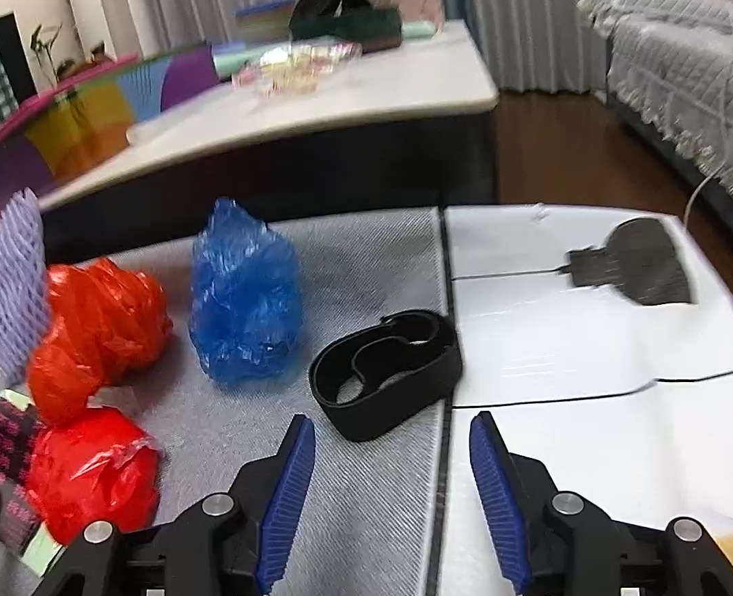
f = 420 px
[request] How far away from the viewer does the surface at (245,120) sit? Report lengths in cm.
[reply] Close to 24.2cm.
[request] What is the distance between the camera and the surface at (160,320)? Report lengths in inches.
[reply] Looks like 8.1in.
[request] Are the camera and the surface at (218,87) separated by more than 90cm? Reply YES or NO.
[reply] NO
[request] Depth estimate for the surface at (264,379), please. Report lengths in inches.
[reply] Estimated at 7.9in.
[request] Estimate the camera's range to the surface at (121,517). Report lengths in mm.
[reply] 135mm or so.
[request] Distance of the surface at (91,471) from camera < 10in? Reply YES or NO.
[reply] YES
